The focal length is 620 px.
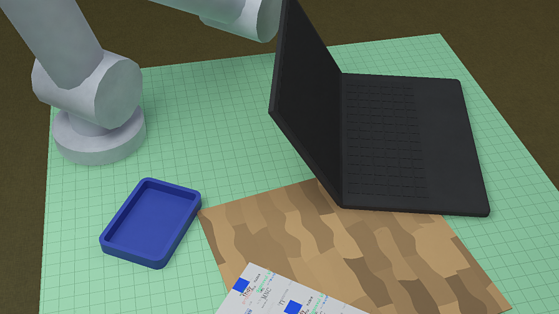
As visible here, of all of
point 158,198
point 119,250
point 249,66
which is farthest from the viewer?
point 249,66

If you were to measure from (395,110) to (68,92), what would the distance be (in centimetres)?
49.5

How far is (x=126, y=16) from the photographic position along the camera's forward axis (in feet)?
7.95

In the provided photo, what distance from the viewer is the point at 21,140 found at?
74.79 inches

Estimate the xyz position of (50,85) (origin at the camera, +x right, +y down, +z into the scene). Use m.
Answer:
(-0.314, -0.099, 0.847)

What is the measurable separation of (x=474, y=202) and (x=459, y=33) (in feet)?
5.49

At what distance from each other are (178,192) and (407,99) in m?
0.41

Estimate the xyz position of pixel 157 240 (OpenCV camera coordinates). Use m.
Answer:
(-0.160, 0.110, 0.808)

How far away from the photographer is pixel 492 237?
0.82 m

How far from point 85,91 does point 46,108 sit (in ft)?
4.23

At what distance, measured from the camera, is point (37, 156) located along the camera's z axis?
184.9cm

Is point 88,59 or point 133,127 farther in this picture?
point 133,127

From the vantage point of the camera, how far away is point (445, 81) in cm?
104.8

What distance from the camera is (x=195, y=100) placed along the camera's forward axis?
3.360 feet

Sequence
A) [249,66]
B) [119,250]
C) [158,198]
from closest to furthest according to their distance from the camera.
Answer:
[119,250]
[158,198]
[249,66]

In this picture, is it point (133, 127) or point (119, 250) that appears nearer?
point (119, 250)

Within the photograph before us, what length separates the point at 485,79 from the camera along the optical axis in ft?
7.10

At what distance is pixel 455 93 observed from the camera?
1.02 metres

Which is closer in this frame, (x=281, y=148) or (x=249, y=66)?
(x=281, y=148)

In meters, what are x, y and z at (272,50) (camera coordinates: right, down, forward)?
(-0.026, -0.391, 2.270)

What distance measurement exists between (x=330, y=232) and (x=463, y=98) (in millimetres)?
365

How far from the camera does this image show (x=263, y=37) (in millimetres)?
1015

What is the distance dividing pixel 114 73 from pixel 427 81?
1.705 ft
